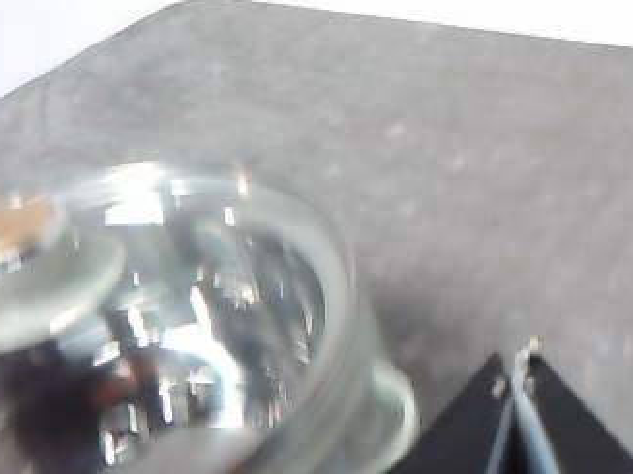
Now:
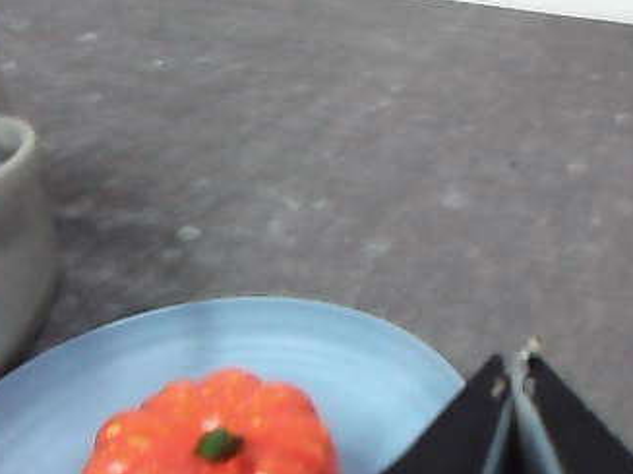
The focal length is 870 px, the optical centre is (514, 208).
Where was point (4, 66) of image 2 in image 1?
[329, 172]
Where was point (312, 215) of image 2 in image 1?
[623, 363]
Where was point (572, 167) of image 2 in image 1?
out of view
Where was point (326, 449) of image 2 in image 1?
out of view
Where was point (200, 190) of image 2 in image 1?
[515, 327]
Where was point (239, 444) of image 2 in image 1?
out of view
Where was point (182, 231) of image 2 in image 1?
hidden
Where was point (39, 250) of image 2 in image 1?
hidden
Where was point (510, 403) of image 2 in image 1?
on the gripper
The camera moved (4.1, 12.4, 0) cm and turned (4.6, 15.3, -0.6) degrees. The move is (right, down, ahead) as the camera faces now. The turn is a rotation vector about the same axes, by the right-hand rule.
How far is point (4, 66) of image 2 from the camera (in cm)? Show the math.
Match in image 1: (329, 172)
Lens distortion: small
Corrected for the turn = (329, 172) rotated by (-4.6, -15.3, 0.6) degrees = (65, 239)
Parallax in y = 239 − 66 = 173 px
Pixels from centre = 239 − 208 = 31 px
Depth = (focal length × move down − pixels from centre × move ahead) ÷ parallax = (870 × 12.4 − 31 × 0) ÷ 173 = (10788 − 0) ÷ 173 = 10788 ÷ 173 = 62.4 cm
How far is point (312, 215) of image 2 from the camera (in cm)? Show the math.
Match in image 1: (623, 363)
Lens distortion: small
Corrected for the turn = (623, 363) rotated by (-4.6, -15.3, 0.6) degrees = (387, 437)
Parallax in y = 437 − 215 = 222 px
Pixels from centre = 437 − 208 = 229 px
Depth = (focal length × move down − pixels from centre × move ahead) ÷ parallax = (870 × 12.4 − 229 × 0) ÷ 222 = (10788 − 0) ÷ 222 = 10788 ÷ 222 = 48.6 cm
